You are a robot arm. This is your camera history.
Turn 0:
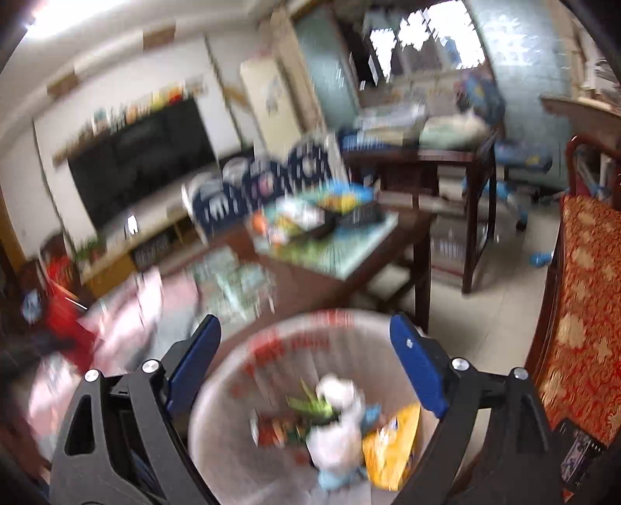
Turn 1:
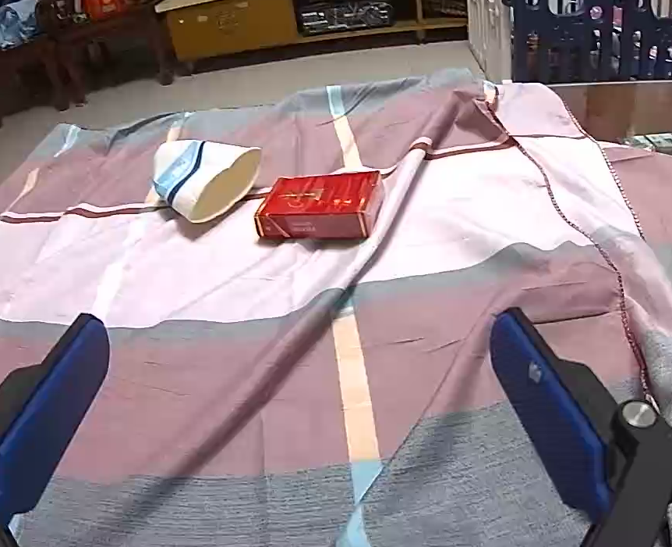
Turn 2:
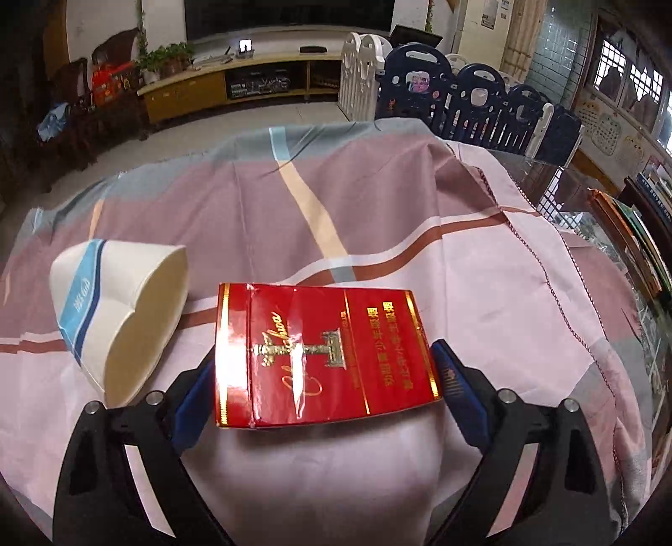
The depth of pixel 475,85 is eighty-nine centimetres.
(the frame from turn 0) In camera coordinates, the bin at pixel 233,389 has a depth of twenty-six centimetres.
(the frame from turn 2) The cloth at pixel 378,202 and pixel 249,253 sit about nine centimetres from each other.
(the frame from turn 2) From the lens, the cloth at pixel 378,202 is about eighteen centimetres away.
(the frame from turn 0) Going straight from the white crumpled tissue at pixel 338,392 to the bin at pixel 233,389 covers fourteen centimetres.
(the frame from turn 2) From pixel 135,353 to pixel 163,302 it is three centimetres.
